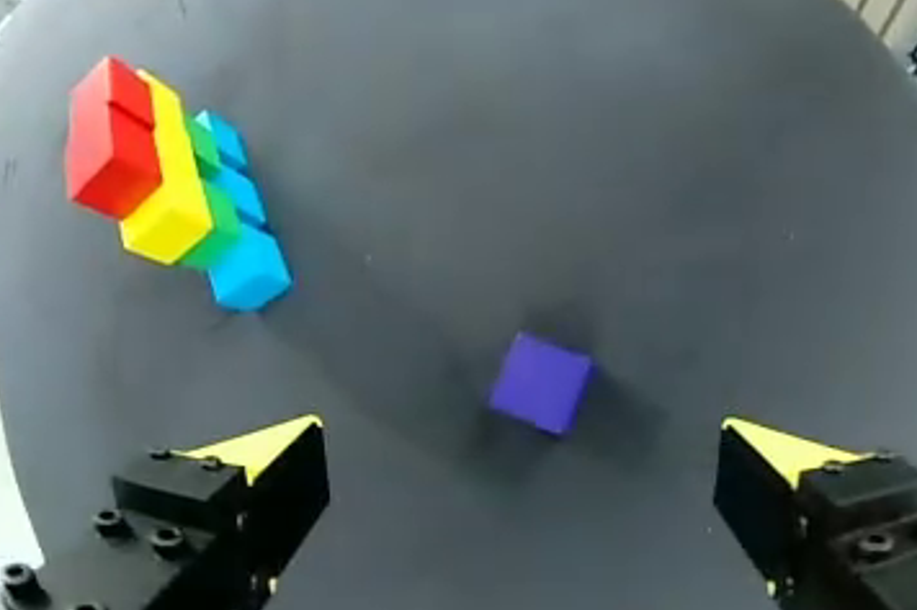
Q1. Grasp planning: width of the purple cube, in meters? Leave out the unit.
A1. 0.031

Q2. Need depth of the purple cube from the camera. (Unit: meters) Leave out the unit.
A2. 0.195

